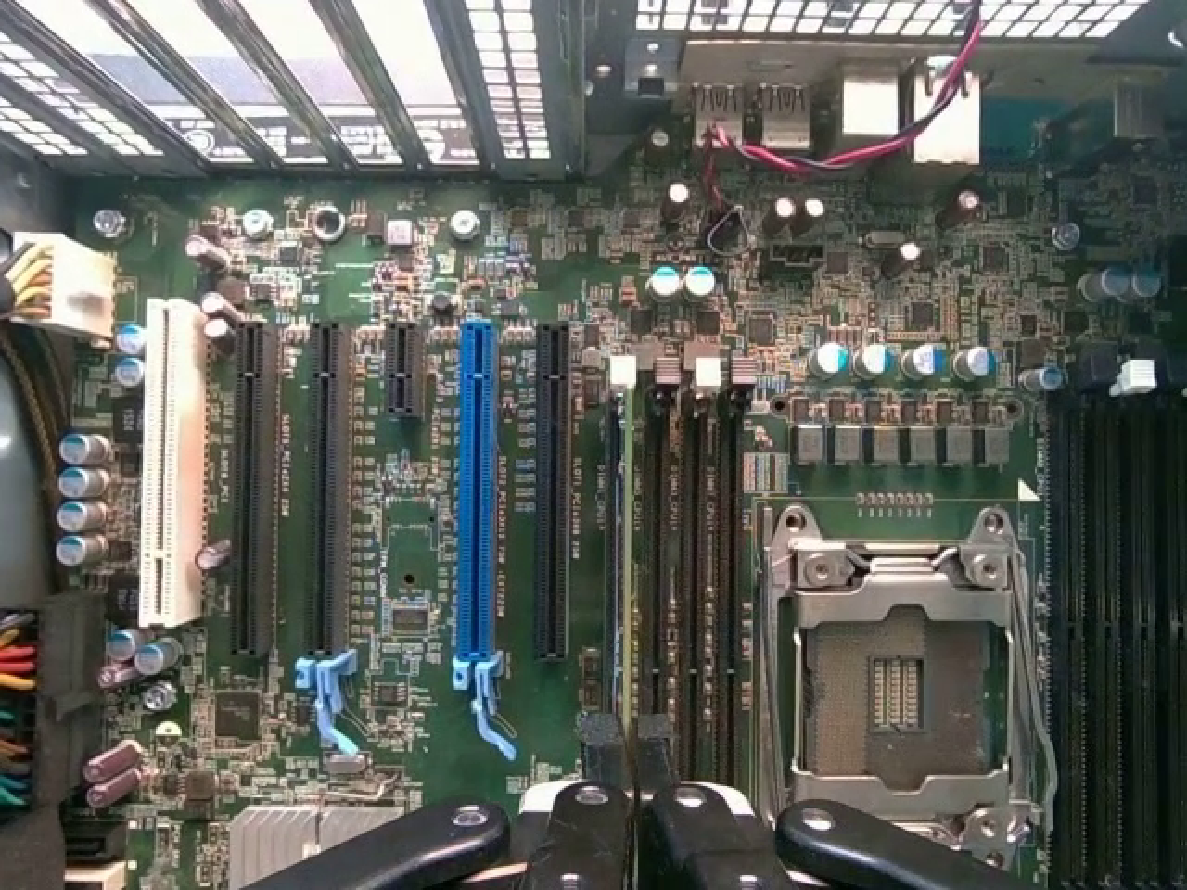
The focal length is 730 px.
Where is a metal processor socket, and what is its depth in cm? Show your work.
Location: (900, 688)
Opposite edges: (764, 681), (1022, 684)
Span in the image = √((1022 - 764)² + (684 - 681)²) = 258 px
Actual span ≈ 7.3 cm
Depth = focal length × actual span / span in the image = 730 × 7.3 / 258 = 20.7 cm
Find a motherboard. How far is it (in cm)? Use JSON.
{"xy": [891, 316], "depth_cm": 20.9}
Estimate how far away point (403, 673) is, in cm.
20.4
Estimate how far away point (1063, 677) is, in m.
0.204
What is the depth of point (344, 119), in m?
0.178
